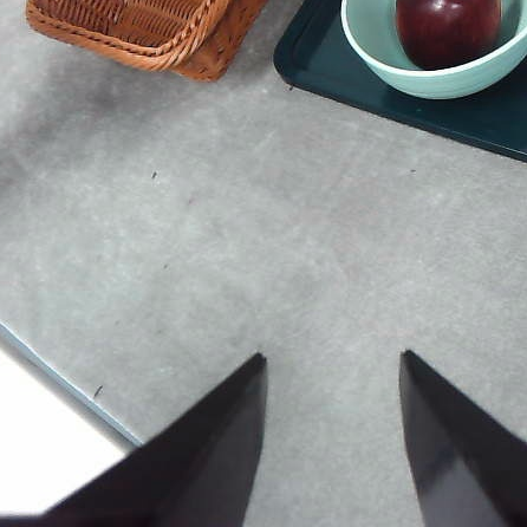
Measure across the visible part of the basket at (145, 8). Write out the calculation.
Real size ≈ 17.8 cm
Edges: (27, 20), (254, 20)
Size in pixels = 254 − 27 = 227 px
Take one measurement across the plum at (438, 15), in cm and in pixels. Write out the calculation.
Real size ≈ 5.8 cm
Edges: (396, 15), (500, 15)
Size in pixels = 500 − 396 = 104 px
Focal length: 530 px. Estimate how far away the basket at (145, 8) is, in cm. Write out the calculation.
Distance = focal length × real size / size in pixels = 530 × 17.8 / 227 = 41.6 cm
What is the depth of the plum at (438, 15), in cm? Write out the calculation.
Distance = focal length × real size / size in pixels = 530 × 5.8 / 104 = 29.6 cm
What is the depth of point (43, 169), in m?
0.444
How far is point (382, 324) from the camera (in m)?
0.304
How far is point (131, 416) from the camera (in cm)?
33.5
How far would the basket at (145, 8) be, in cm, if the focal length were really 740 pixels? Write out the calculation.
Distance = focal length × real size / size in pixels = 740 × 17.8 / 227 = 58.0 cm
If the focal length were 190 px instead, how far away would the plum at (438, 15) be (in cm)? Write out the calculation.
Distance = focal length × real size / size in pixels = 190 × 5.8 / 104 = 10.6 cm
